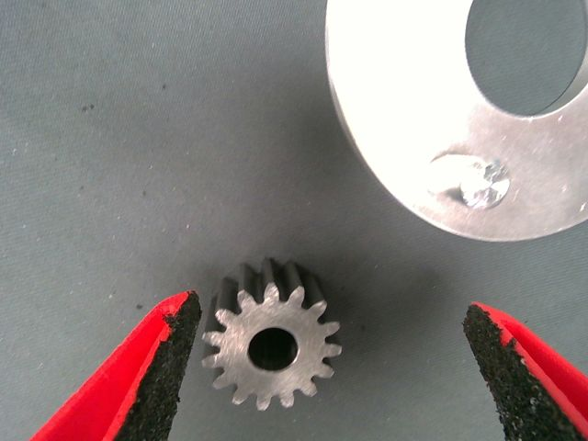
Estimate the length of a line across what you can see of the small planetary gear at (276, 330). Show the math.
Real span ≈ 3.9 cm
Opposite edges: (207, 367), (326, 305)
Apparent span = √((326 - 207)² + (367 - 305)²) = 134 px
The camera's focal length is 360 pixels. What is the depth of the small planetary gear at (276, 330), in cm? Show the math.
Depth = focal length · real span / apparent span = 360 · 3.9 / 134 = 10.5 cm
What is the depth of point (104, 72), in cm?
10.3
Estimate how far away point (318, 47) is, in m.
0.110
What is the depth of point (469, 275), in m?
0.135
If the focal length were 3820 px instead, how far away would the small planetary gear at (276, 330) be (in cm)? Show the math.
Depth = focal length · real span / apparent span = 3820 · 3.9 / 134 = 111.2 cm
